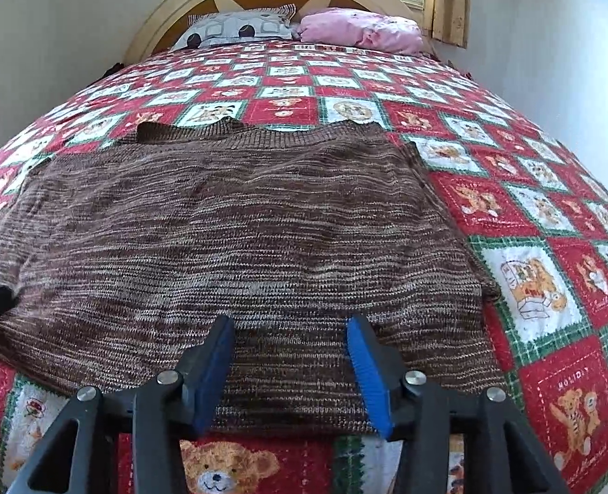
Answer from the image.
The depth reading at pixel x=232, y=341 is 10.4 cm.
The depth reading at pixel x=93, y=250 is 15.0 cm.
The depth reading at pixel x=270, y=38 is 107.9 cm.
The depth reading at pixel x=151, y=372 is 10.5 cm.
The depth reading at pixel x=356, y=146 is 23.7 cm.
